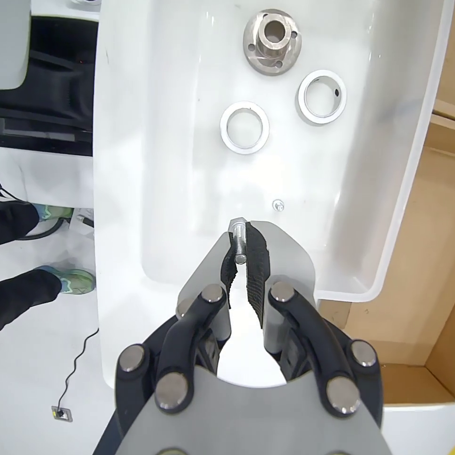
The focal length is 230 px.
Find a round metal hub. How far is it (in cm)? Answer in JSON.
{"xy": [272, 37], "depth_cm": 19.8}
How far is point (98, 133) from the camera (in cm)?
22.9
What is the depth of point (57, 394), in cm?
121.9
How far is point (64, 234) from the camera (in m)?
0.971
